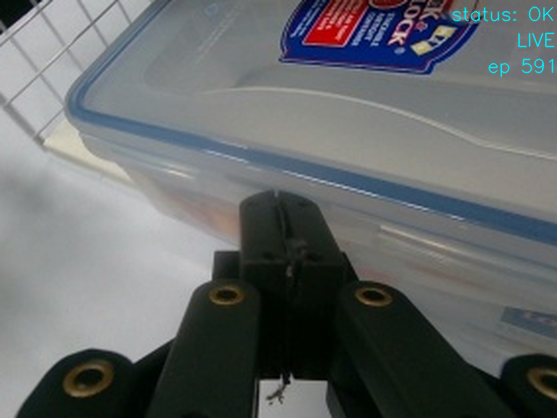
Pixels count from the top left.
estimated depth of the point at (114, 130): 0.133 m.
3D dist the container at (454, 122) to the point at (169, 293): 0.134 m.
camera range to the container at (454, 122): 0.101 m.
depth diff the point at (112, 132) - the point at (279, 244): 0.051 m.
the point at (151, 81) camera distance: 0.158 m.
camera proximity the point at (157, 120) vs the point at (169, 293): The point at (157, 120).
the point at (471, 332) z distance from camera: 0.134 m.
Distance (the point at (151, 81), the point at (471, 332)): 0.138 m.
